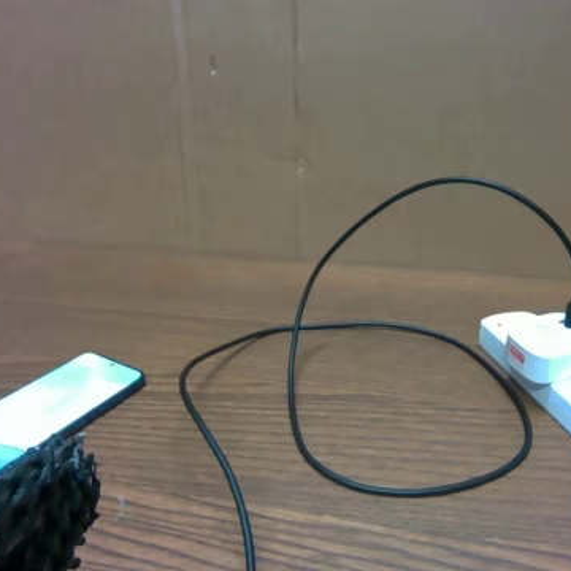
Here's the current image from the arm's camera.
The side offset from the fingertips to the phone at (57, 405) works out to 22.3 centimetres to the left.
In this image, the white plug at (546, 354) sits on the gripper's right.
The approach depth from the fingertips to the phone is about 23.7 centimetres.
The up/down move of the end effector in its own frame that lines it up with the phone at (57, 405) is 17.1 centimetres down.
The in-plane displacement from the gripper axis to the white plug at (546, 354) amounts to 13.8 centimetres to the right and 12.9 centimetres down.
